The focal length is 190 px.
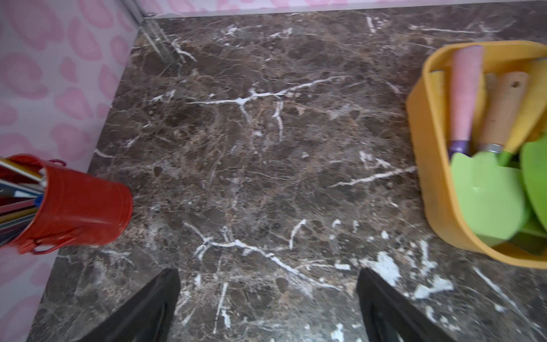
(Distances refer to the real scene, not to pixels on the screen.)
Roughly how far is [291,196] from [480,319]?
247 mm

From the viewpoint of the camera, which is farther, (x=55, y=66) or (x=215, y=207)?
(x=55, y=66)

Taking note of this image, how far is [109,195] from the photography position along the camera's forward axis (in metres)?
0.270

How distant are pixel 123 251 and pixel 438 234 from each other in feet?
1.398

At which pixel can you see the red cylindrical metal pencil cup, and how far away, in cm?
(80, 207), 22.8 cm

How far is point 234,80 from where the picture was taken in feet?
1.158

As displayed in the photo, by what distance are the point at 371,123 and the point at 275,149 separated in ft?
0.505

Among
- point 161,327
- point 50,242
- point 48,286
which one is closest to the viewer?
point 161,327

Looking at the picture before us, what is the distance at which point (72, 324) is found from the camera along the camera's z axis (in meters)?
0.262

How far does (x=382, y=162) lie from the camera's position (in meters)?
0.277

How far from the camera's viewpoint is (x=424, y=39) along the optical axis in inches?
13.09

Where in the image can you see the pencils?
[18, 192]

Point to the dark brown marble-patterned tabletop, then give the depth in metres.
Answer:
[251,133], 0.317 metres

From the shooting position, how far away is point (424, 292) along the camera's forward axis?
0.747 ft

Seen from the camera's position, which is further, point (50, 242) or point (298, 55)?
point (298, 55)

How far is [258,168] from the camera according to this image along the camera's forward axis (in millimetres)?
298

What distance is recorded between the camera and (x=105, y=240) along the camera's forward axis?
0.276m

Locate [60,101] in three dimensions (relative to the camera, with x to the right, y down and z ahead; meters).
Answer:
(-0.360, -0.113, 0.333)

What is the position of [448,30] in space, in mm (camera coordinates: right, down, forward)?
(316, -227, 332)

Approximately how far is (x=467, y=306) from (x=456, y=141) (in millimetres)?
179

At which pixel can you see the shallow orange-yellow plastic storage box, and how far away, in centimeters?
[438, 183], 21.4 centimeters
